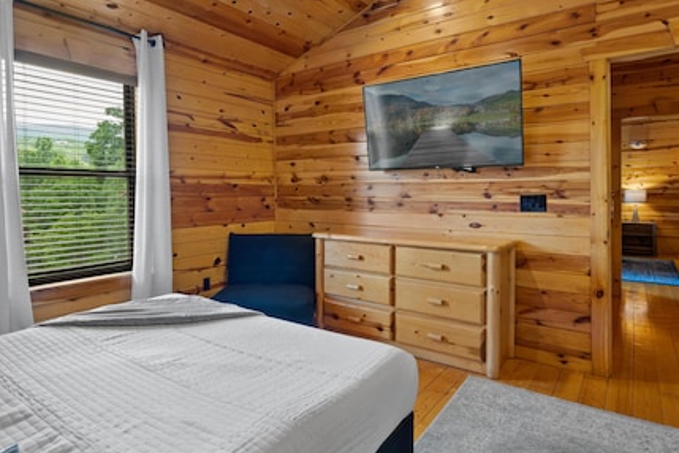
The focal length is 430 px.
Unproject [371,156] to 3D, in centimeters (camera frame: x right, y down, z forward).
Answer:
(26, -59, 357)

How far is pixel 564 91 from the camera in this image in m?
2.83

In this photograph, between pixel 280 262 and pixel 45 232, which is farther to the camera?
pixel 280 262

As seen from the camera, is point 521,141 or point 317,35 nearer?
point 521,141

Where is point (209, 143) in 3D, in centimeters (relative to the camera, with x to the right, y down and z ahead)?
(-110, -71, 356)

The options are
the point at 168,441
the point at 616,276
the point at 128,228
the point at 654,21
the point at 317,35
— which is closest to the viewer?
the point at 168,441

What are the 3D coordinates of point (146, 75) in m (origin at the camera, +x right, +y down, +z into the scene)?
(-1.39, -1.09, 2.98)

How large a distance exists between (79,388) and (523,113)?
2.93 m

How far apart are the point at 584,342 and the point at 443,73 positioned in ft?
6.75

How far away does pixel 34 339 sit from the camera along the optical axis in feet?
5.69

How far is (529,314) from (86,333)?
2.71 m

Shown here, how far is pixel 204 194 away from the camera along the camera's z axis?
354 cm

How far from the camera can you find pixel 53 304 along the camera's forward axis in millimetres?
2653

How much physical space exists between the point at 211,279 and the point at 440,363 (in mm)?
1955

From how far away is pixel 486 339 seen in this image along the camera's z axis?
281cm

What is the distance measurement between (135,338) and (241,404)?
0.80 meters

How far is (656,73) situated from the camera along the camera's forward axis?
14.7 ft

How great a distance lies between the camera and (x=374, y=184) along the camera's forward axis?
3.66 metres

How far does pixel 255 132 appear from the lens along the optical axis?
402cm

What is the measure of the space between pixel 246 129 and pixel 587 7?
276 cm

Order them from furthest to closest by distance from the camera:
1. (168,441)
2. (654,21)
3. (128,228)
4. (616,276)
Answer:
(616,276)
(128,228)
(654,21)
(168,441)

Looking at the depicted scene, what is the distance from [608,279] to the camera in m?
2.77

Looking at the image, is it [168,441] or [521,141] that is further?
[521,141]
